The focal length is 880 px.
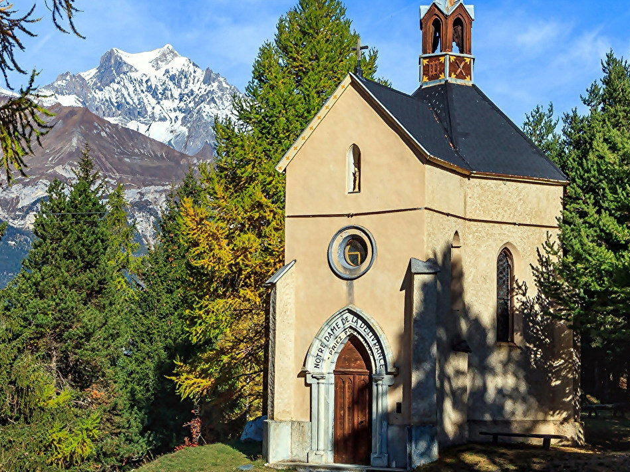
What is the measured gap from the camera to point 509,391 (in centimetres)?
2532

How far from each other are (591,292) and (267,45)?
1745 centimetres

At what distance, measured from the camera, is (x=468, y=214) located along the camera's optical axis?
25327 millimetres

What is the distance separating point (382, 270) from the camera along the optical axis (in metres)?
23.8

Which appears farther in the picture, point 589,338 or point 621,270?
point 589,338

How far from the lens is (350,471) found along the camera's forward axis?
22.5m

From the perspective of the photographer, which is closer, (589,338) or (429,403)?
(429,403)

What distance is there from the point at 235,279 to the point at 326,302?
315 inches

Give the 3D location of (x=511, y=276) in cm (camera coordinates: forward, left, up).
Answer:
(2600, -580, -119)

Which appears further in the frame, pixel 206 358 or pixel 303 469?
pixel 206 358

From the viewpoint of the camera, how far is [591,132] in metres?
29.1

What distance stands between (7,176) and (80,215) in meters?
32.9

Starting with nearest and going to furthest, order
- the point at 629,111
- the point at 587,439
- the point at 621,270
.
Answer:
the point at 621,270, the point at 587,439, the point at 629,111

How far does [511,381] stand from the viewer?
2535 centimetres

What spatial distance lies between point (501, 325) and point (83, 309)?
20.6 meters

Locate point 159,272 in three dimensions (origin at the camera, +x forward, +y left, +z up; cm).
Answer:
(4916, 864, -202)

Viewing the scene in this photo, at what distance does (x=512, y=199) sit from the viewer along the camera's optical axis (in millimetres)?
26104

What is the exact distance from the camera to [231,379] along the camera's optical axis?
3253 centimetres

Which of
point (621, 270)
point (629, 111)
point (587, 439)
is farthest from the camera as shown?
point (629, 111)

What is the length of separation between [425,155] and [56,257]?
890 inches

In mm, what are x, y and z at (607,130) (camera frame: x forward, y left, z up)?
(24022, -7963, 2866)

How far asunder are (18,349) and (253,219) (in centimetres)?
936

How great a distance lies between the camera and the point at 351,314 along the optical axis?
24005 millimetres
